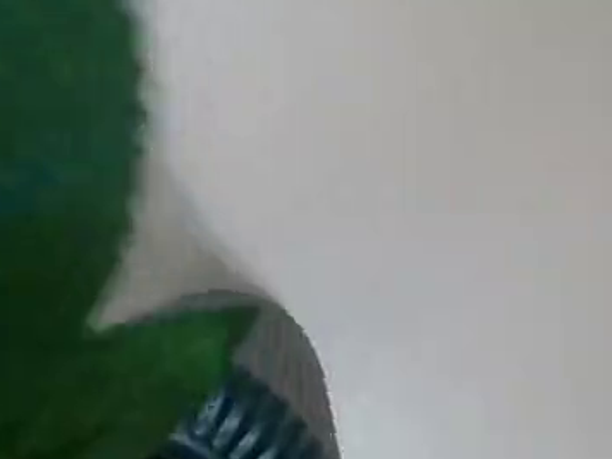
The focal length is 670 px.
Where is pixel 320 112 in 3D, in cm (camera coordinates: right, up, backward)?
(0.8, 5.9, -34.4)

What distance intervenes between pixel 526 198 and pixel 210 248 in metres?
0.17

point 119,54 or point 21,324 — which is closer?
point 21,324

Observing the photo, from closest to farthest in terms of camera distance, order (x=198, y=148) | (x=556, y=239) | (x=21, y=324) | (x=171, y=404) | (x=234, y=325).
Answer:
(x=171, y=404), (x=21, y=324), (x=234, y=325), (x=198, y=148), (x=556, y=239)

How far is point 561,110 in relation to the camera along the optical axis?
0.37 metres

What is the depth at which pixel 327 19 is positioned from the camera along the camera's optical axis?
1.137 ft

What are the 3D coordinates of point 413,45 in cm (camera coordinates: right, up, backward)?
(5.7, 9.6, -35.4)

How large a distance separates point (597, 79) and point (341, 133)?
0.500 feet

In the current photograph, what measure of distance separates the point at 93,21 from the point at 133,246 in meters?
0.10

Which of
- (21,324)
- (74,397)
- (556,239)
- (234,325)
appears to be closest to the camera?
(74,397)

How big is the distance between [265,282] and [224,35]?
12.4cm

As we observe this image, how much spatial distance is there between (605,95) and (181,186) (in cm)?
24.0

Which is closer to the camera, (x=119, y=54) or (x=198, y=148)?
(x=119, y=54)

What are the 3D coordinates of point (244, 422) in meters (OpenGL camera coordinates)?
(-0.013, -0.042, -0.143)

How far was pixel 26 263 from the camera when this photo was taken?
9.55 inches

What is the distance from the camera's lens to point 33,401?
0.18 m

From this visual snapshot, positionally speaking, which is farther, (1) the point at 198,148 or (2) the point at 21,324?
(1) the point at 198,148

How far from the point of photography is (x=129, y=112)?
31.6 centimetres

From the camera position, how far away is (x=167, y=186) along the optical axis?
331mm

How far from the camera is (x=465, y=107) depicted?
357mm

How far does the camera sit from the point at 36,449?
5.94 inches

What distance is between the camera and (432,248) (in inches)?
13.83

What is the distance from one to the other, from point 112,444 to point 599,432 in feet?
1.04
